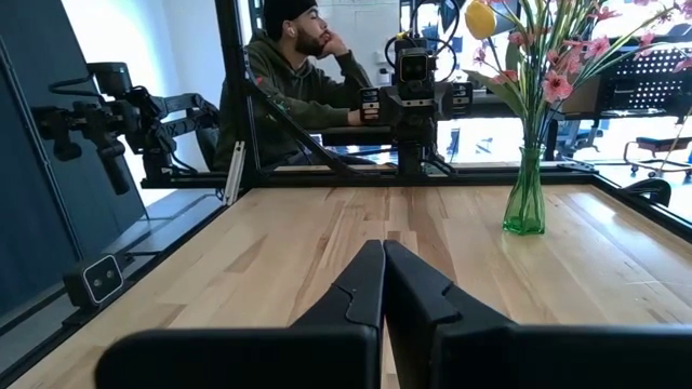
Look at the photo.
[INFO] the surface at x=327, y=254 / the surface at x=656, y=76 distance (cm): 241.1
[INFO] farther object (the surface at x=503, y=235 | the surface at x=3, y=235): surface at x=3, y=235
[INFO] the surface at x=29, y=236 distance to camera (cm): 185.4
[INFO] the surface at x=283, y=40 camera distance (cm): 104.0
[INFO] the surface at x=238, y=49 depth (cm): 70.2
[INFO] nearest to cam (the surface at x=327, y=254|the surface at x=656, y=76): surface at x=327, y=254
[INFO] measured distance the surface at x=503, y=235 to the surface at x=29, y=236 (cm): 235.0
